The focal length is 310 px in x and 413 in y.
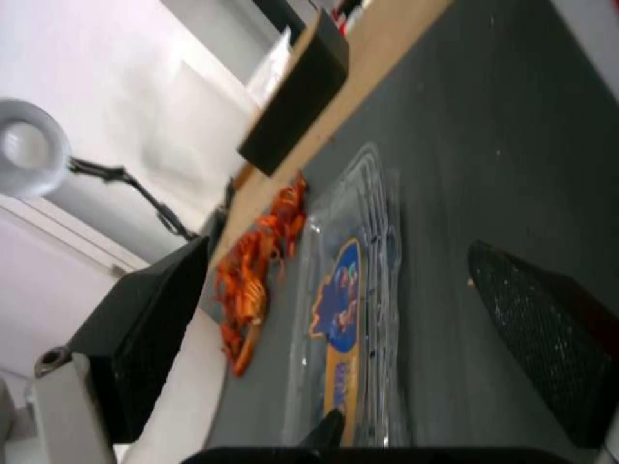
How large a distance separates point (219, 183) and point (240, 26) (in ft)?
1.057

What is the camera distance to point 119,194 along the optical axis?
0.999 meters

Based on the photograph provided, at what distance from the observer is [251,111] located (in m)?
0.731

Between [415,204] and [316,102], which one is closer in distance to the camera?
[415,204]

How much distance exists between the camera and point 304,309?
326 mm

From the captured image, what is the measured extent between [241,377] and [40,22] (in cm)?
75.4

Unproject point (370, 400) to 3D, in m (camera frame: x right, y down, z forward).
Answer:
(0.040, 0.084, 0.213)

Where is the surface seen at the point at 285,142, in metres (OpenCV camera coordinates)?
(-0.049, -0.131, 0.584)

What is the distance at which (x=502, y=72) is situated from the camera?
0.244 m

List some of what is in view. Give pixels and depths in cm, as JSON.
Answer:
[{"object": "container", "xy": [351, 302], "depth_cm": 26.4}]

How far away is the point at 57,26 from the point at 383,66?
718mm

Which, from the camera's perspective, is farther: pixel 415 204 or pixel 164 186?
pixel 164 186

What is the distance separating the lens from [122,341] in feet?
0.230

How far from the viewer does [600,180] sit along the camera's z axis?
160 millimetres

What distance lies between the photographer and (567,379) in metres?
0.075

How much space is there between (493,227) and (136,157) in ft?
3.095

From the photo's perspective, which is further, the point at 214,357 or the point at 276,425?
the point at 214,357

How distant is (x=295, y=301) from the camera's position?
1.190 feet
